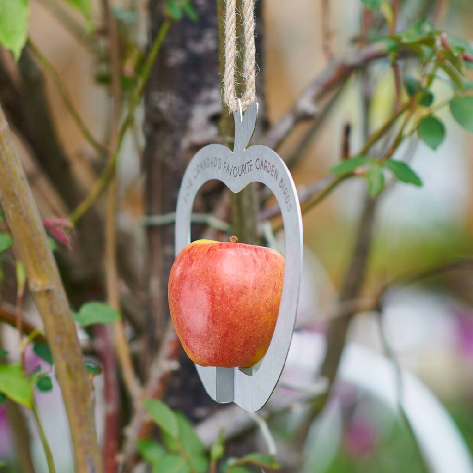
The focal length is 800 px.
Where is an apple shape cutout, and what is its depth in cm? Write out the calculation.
Position in the image: (288, 202)
Endpoints: (240, 107), (257, 408)
Size in the image = √((257 − 240)² + (408 − 107)²) = 301 px
Real size ≈ 15.2 cm
Depth = focal length × real size ÷ size in the image = 800 × 15.2 ÷ 301 = 40.4 cm
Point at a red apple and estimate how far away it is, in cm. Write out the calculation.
Position in the image: (225, 301)
Endpoints: (221, 366), (232, 237)
Size in the image = √((232 − 221)² + (366 − 237)²) = 129 px
Real size ≈ 6.6 cm
Depth = focal length × real size ÷ size in the image = 800 × 6.6 ÷ 129 = 40.9 cm
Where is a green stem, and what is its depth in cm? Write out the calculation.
Position in the image: (123, 129)
Endpoints: (75, 223), (170, 19)
Size in the image = √((170 − 75)² + (223 − 19)²) = 225 px
Real size ≈ 17.1 cm
Depth = focal length × real size ÷ size in the image = 800 × 17.1 ÷ 225 = 60.8 cm
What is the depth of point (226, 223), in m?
0.580
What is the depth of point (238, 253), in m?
0.404
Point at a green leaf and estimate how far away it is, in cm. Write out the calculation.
Position in the image: (184, 439)
Endpoints: (174, 413), (204, 472)
Size in the image = √((204 − 174)² + (472 − 413)²) = 66 px
Real size ≈ 4.4 cm
Depth = focal length × real size ÷ size in the image = 800 × 4.4 ÷ 66 = 53.3 cm
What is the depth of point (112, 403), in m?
0.676
